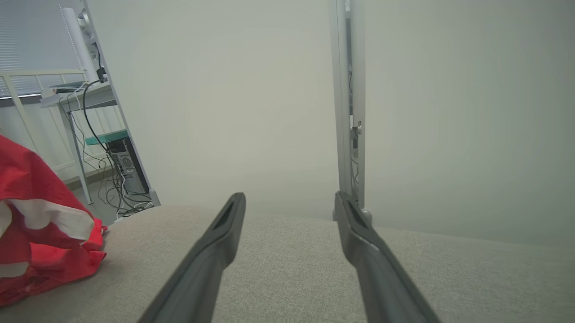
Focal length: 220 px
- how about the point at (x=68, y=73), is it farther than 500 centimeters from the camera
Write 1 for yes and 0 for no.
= 0
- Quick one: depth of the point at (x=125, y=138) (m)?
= 1.494
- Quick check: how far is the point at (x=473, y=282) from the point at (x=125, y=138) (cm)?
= 186.0
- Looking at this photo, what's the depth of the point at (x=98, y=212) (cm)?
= 151.3
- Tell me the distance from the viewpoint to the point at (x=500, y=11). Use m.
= 0.386
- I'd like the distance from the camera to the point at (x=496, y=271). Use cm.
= 25.5
